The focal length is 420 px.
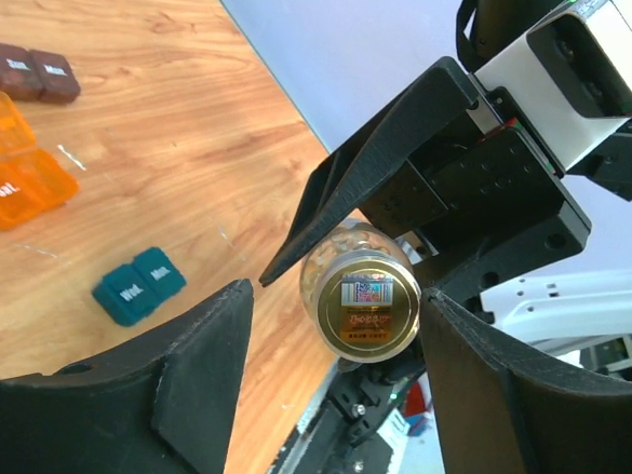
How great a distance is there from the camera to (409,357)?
442 millimetres

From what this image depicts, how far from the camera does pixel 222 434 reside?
11.4 cm

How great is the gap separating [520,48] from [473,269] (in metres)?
0.09

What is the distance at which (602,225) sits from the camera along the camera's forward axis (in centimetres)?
61.9

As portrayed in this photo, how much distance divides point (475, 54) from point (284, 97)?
45.5 cm

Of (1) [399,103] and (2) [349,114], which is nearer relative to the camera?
(1) [399,103]

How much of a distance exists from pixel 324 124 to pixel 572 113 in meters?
0.60

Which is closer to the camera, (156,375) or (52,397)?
(52,397)

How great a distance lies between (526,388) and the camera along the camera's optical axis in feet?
0.21

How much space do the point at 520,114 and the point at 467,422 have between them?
0.448 feet

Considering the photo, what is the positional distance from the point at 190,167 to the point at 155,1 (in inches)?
9.72

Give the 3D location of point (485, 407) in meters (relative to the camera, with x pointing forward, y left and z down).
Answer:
(0.080, -0.033, 0.033)

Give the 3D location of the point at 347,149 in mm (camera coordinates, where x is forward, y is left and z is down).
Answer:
(212, -16, -44)

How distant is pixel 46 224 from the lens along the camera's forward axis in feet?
1.00

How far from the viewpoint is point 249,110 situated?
56.1cm

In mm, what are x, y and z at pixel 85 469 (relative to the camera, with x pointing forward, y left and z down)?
(59, 32, 33)

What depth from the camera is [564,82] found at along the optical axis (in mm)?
158

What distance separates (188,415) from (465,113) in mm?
160

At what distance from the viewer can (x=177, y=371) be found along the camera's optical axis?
8.3cm

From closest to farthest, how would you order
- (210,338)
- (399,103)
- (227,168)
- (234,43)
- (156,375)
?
(156,375)
(210,338)
(399,103)
(227,168)
(234,43)

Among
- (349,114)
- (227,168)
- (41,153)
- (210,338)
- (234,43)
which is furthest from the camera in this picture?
(349,114)

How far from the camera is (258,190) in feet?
1.62
